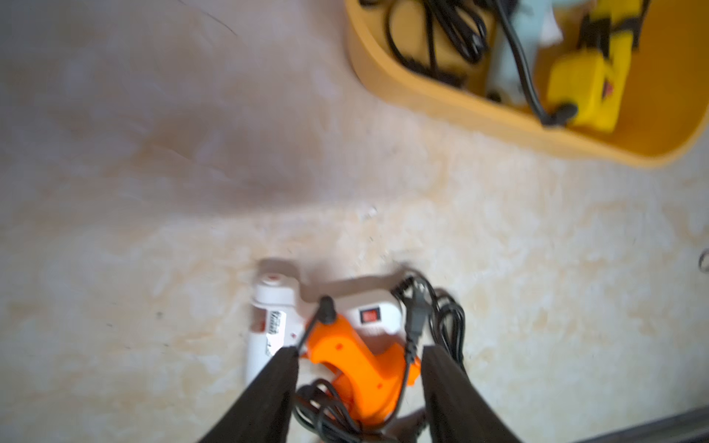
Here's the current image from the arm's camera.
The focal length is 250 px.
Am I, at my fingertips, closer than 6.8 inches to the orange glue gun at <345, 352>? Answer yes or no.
Yes
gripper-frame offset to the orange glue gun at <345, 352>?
Left: 0.3 inches, down: 2.3 inches, forward: 1.8 inches
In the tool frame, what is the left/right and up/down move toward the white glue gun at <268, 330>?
Left: 2.4 inches, down: 2.0 inches
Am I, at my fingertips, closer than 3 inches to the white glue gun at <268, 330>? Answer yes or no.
No
